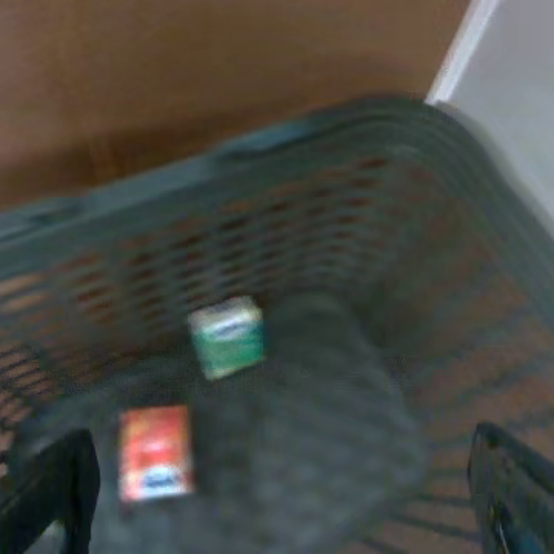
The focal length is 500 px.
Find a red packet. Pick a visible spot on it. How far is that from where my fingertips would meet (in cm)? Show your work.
Where the fingertips would meet: pixel (283, 454), depth ~ 9.5 cm
Red packet: pixel (154, 456), depth ~ 42.5 cm
Ahead = object depth - fingertip depth = 42.5 - 9.5 = 33.0 cm
Right of the fingertips ~ -11.3 cm
Down from the fingertips ~ 11.8 cm
Distance = sqrt(ahead**2 + right**2 + down**2) = sqrt(33.0**2 + (-11.3)**2 + 11.8**2) = 36.8 cm
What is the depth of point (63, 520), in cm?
8.4
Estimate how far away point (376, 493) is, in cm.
46.2
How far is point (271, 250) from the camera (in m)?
0.414
